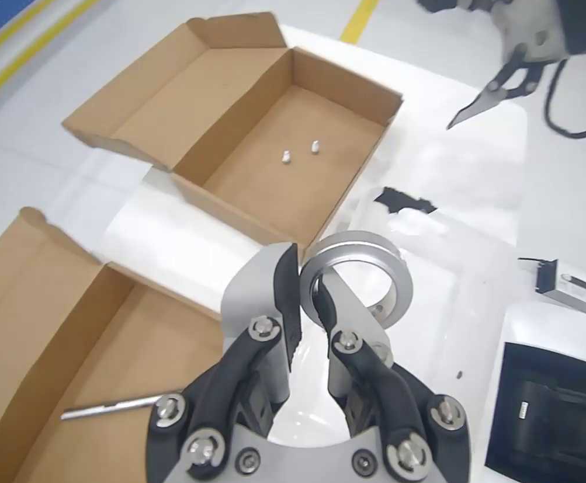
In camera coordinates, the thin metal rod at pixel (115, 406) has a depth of 31.2 cm.
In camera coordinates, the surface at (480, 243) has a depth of 44.1 cm.
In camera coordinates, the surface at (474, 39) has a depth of 164.2 cm.
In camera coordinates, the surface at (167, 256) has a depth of 40.8 cm.
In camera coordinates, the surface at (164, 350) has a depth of 34.7 cm.
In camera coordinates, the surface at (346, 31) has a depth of 162.9 cm.
